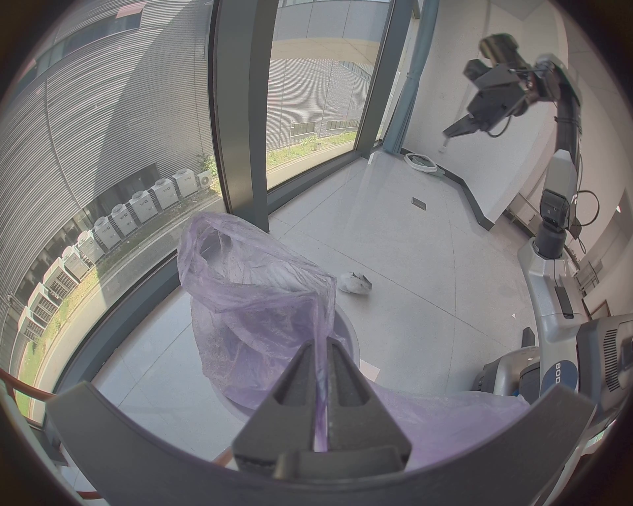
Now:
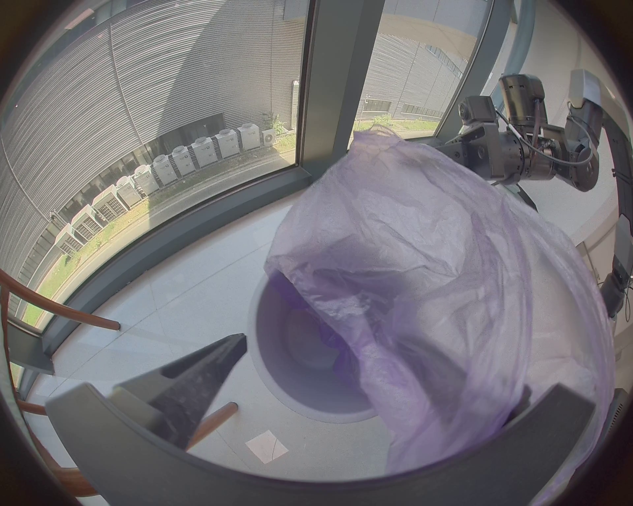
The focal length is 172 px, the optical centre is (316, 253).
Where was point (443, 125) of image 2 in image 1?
[361, 135]
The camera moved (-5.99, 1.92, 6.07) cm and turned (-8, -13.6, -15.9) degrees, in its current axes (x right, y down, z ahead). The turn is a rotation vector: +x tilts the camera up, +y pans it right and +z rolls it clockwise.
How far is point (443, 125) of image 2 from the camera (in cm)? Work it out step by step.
Same point in image 1: (361, 135)
Lens distortion: too large to triangulate
Depth ≈ 103.6 cm
